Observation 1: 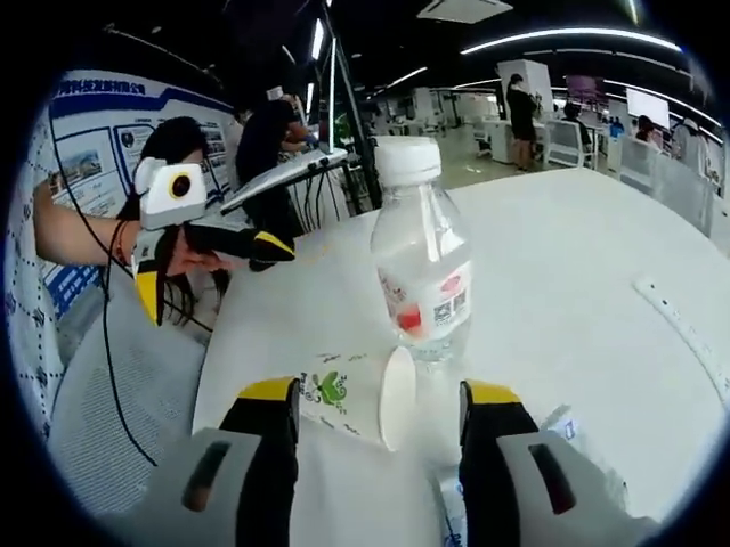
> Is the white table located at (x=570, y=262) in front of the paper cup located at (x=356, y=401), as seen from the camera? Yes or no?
no
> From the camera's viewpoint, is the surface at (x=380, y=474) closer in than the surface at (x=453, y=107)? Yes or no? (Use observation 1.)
yes
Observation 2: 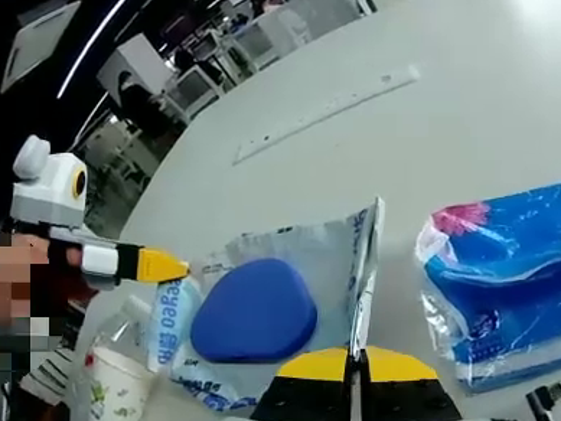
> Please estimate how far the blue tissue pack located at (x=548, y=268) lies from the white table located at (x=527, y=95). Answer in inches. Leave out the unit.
7.9
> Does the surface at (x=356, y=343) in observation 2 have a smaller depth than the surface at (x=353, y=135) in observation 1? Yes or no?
yes
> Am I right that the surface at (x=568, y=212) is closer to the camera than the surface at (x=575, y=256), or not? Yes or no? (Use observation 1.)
no
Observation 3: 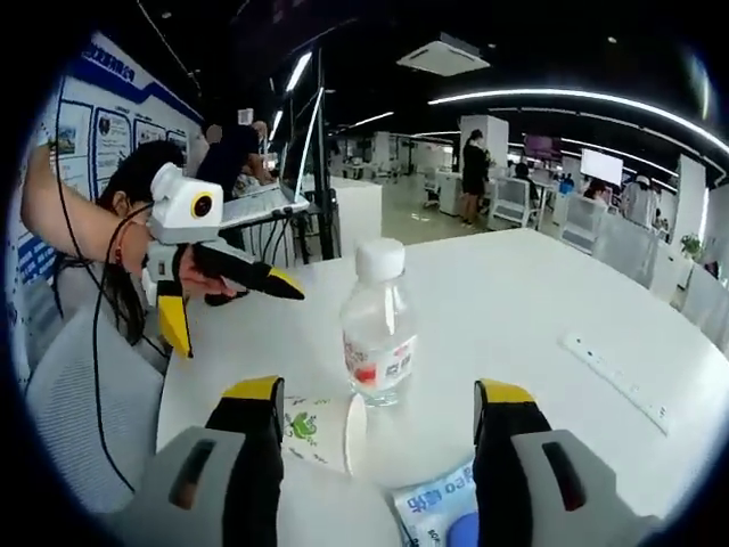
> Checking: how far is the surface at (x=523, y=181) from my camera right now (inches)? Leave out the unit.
85.4
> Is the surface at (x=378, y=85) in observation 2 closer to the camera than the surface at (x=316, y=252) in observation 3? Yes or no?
yes
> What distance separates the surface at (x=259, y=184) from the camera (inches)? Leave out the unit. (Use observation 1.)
17.1
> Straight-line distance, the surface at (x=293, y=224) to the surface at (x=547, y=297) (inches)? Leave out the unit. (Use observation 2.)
8.6
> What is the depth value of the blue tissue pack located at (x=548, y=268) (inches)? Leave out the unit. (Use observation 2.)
3.8
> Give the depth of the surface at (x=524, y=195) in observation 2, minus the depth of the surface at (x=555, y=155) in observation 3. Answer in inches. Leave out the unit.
-84.7
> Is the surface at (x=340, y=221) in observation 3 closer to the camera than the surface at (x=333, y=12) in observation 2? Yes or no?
no
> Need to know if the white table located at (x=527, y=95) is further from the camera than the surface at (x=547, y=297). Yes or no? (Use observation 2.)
yes
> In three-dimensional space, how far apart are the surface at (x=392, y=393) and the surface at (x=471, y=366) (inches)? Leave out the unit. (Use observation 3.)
5.3
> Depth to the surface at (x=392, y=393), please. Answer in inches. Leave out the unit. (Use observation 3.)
7.8
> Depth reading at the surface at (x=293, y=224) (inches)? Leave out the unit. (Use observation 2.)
11.2
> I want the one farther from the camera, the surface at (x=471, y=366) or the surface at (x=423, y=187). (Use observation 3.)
surface at (x=423, y=187)
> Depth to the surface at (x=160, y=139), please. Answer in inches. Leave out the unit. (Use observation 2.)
136.9
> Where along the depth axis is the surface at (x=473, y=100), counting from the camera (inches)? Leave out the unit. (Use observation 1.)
148.2
